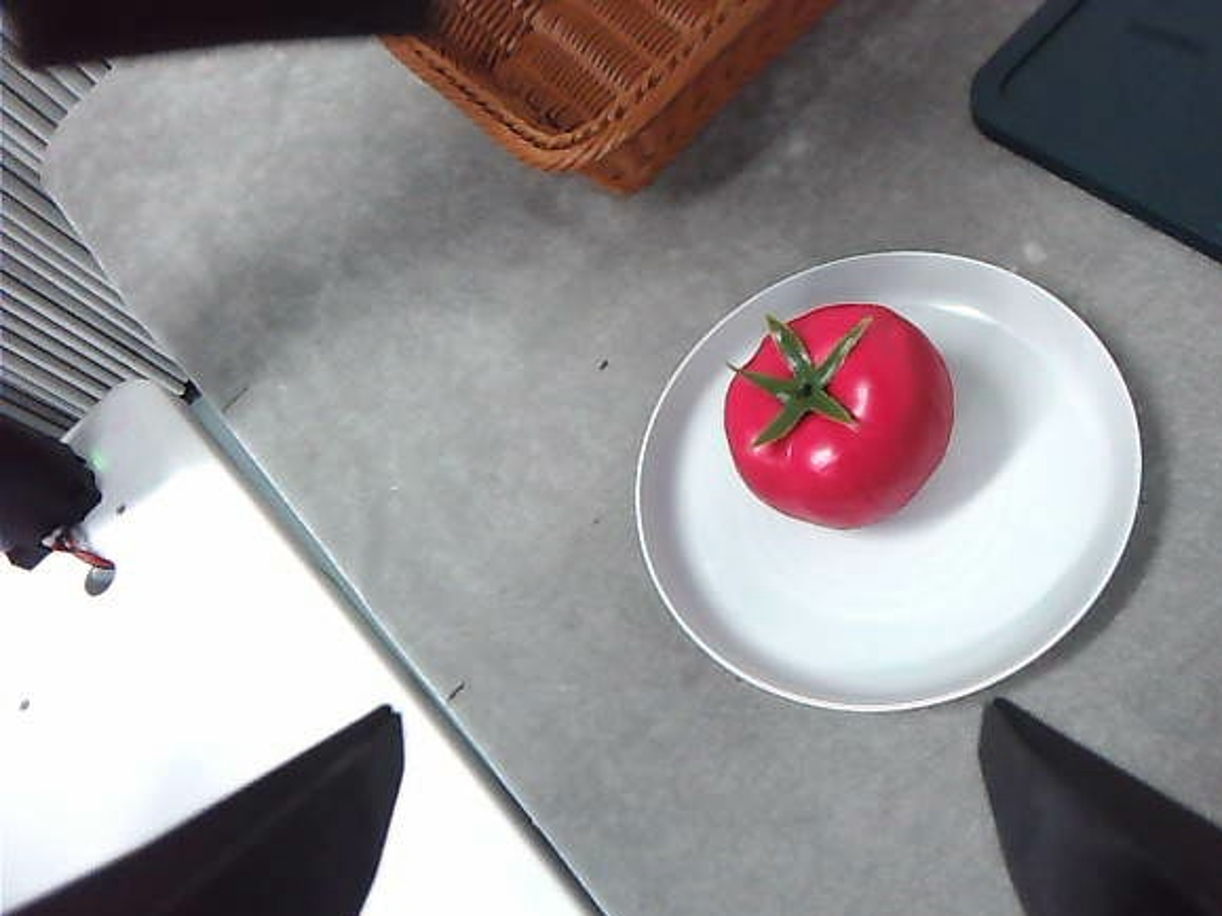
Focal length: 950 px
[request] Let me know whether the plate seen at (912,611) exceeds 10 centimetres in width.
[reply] Yes
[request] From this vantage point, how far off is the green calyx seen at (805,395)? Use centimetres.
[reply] 31.8
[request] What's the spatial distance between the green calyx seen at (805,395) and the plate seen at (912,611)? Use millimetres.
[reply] 90
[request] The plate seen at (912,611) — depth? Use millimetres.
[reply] 345
